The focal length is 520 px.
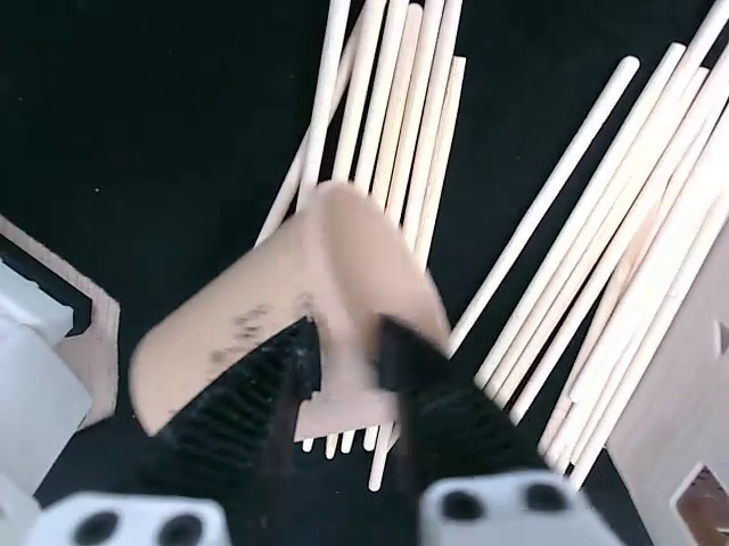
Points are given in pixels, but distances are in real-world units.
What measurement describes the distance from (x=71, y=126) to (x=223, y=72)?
2.22 inches

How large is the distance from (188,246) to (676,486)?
0.20 meters

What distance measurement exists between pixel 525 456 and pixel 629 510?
22.7 cm

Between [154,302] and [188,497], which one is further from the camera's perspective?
[154,302]

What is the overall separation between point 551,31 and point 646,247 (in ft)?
0.28

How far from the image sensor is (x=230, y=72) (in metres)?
0.17

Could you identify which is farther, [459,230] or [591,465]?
[591,465]

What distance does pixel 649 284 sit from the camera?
0.645 feet

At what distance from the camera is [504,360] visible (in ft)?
0.72

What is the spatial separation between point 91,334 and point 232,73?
0.405ft

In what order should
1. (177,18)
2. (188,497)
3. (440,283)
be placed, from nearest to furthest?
(188,497)
(177,18)
(440,283)

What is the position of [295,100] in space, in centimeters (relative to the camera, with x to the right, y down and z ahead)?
(-2.1, -5.5, 17.2)

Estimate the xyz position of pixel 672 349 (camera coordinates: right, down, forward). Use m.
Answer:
(0.118, 0.032, 0.196)

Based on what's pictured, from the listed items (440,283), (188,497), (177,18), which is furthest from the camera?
(440,283)

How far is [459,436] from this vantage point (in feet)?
0.30

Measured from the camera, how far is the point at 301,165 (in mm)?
181

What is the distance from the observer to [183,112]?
173 millimetres

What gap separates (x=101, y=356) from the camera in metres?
0.22

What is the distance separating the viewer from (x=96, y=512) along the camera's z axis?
0.07 m

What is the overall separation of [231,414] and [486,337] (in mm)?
140

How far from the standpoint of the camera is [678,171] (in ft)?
0.58

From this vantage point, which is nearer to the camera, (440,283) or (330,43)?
(330,43)

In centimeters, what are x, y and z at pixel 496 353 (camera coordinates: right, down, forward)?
(5.7, 3.7, 21.6)
